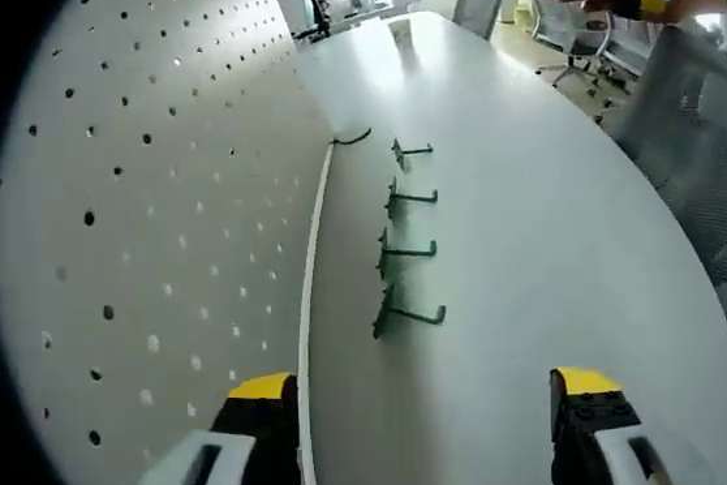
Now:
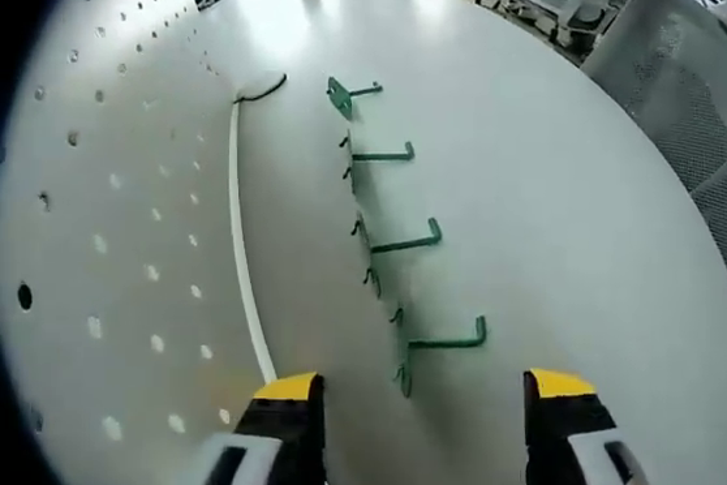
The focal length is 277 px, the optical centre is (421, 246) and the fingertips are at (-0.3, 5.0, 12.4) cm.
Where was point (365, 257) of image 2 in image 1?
[382, 256]
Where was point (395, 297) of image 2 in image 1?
[391, 281]
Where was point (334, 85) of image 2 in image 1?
[396, 144]
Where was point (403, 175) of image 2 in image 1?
[424, 212]
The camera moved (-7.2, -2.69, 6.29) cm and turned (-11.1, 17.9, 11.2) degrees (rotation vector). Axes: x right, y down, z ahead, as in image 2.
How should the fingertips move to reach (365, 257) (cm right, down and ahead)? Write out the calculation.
Same point in image 1: (382, 256)
Lens distortion: small
Corrected for the turn = (382, 256) rotated by (11.1, -17.9, -11.2) degrees = (283, 218)
Parallax in x = 283 − 365 = -82 px
Pixels from centre = 283 − 421 = -138 px
Depth = (focal length × move right − pixels from centre × move ahead) / parallax = (277 × (-7.2) − (-138) × 6.29) / (-82) = (-1994.4 − (-868.02)) / (-82) = -1126.38 / (-82) = 13.7 cm
Right of the camera = (x − centre x) × depth / focal length = (365 − 421) × 13.7 / 277 = -2.8 cm
Down from the camera = (y − centre y) × depth / focal length = (257 − 246) × 13.7 / 277 = 0.5 cm
Offset = (right, down, depth) − fingertips = (-2.8, 0.5, 13.7) − (-0.3, 5.0, 12.4) = (-2.5, -4.5, 1.3) cm
Would closing now pinch that exact spot? no
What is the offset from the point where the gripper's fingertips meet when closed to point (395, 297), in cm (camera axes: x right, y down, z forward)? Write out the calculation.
Same point in image 1: (391, 281)
Lens distortion: small
Corrected for the turn = (391, 281) rotated by (11.1, -17.9, -11.2) degrees = (301, 242)
Parallax in x = 301 − 395 = -94 px
Pixels from centre = 301 − 421 = -120 px
Depth = (focal length × move right − pixels from centre × move ahead) / parallax = (277 × (-7.2) − (-120) × 6.29) / (-94) = (-1994.4 − (-754.8)) / (-94) = -1239.6 / (-94) = 13.2 cm
Right of the camera = (x − centre x) × depth / focal length = (395 − 421) × 13.2 / 277 = -1.2 cm
Down from the camera = (y − centre y) × depth / focal length = (297 − 246) × 13.2 / 277 = 2.4 cm
Offset = (right, down, depth) − fingertips = (-1.2, 2.4, 13.2) − (-0.3, 5.0, 12.4) = (-0.9, -2.6, 0.8) cm
Would closing now pinch that exact spot? no
